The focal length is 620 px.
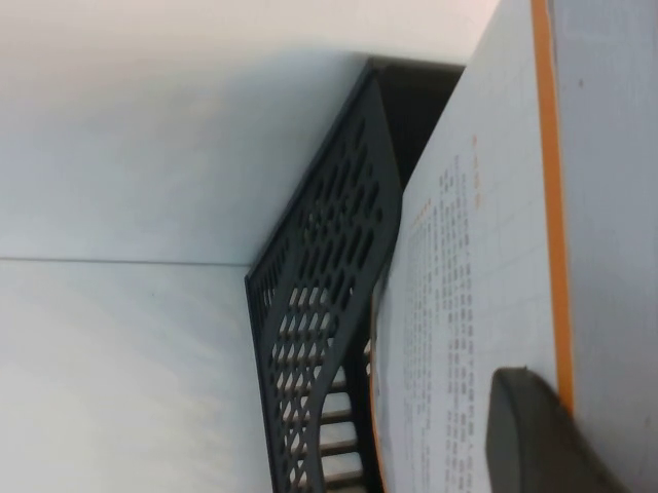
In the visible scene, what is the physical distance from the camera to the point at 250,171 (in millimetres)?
420

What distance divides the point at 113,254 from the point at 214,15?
0.29 meters

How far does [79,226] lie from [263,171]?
15.3 cm

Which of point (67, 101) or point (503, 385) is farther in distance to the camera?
point (67, 101)

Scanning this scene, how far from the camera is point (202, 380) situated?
1.693ft

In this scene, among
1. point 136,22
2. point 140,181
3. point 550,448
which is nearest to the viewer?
point 550,448

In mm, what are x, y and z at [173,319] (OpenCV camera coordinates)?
(-130, 56, 533)

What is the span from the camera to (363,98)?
0.32 m

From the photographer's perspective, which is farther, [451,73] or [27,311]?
[27,311]

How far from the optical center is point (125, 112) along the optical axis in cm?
35.0

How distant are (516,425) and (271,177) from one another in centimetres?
35.6

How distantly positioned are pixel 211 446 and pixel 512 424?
0.44m

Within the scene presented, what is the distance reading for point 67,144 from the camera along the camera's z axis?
14.61 inches

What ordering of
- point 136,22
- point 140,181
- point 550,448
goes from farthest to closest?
point 140,181 > point 136,22 > point 550,448

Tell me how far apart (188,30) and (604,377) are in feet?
0.83

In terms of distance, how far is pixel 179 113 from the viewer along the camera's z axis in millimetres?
355

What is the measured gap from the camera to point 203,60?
31.3cm

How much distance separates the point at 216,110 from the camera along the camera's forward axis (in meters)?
0.35

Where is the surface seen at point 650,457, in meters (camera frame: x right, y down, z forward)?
(0.049, 0.031, 0.095)

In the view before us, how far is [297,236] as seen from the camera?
1.363ft

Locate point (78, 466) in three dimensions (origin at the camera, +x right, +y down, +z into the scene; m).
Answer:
(-0.179, 0.154, 0.454)
